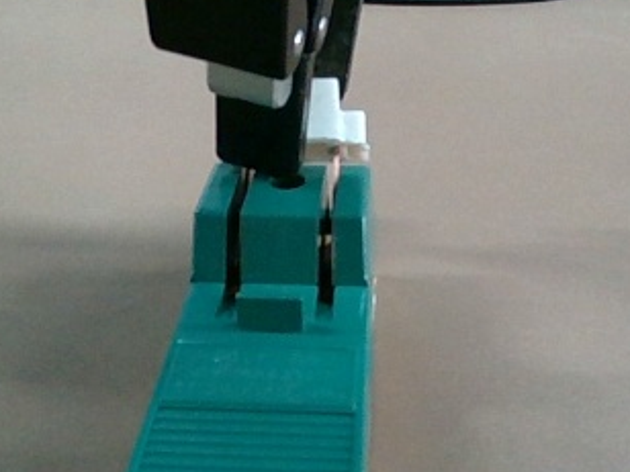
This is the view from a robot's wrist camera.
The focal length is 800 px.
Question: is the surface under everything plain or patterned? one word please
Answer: plain

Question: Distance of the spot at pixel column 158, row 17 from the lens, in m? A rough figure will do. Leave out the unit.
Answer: 0.16

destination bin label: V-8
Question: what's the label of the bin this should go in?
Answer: it should go in bin V-8.

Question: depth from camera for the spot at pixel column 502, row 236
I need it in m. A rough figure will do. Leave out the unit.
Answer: 0.27

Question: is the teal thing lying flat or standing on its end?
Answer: it's lying flat on the surface.

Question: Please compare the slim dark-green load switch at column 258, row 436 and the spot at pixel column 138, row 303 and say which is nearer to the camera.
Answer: slim dark-green load switch at column 258, row 436

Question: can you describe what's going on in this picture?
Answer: a teal plastic device with two dark slots and a ribbed section near the bottom sits on a plain greyish-beige surface. black parts come in from the top, right over its far end, and there are some white pieces there too.

